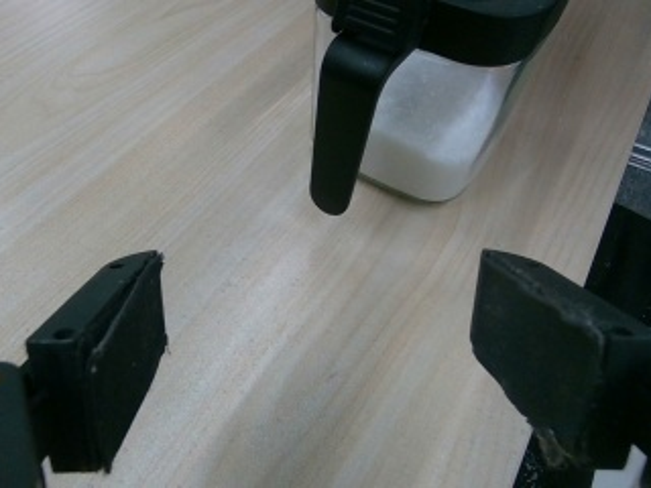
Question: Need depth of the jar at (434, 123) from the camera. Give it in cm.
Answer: 16.1

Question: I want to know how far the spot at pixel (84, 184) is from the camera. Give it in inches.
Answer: 7.2

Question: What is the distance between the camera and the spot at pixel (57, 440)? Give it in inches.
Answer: 2.5

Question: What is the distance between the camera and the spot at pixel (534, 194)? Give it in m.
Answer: 0.198

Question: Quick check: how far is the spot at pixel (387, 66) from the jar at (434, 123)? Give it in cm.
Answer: 4.3

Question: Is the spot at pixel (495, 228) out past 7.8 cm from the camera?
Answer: Yep.

